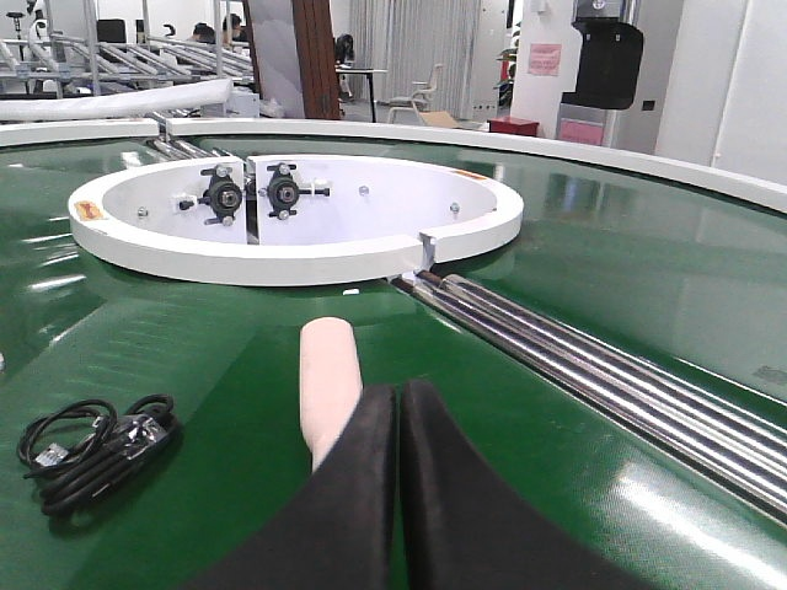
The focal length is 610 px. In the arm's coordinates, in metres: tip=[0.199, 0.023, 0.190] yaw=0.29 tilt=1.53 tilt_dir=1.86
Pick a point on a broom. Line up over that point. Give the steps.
Broom: at (330, 370)
Where the gripper would land: (396, 426)
Error right in the picture ~ -0.030 m
Error up in the picture ~ 0.224 m
Picture right, in the arm's axes = (cos(yaw), sin(yaw)) = (cos(0.29), sin(0.29)) = (0.958, 0.286)
Picture up, in the arm's axes = (-sin(yaw), cos(yaw)) = (-0.286, 0.958)
Move = error right * picture right + error up * picture up = -0.030 * (0.958, 0.286) + 0.224 * (-0.286, 0.958) = (-0.093, 0.206) m
New position = tip + move = (0.199, 0.023) + (-0.093, 0.206) = (0.106, 0.229) m
Distance to move = sqrt((-0.093)**2 + 0.206**2) = 0.226 m
Already lined up (within 0.02 m)? 0.226 >= 0.02, so no
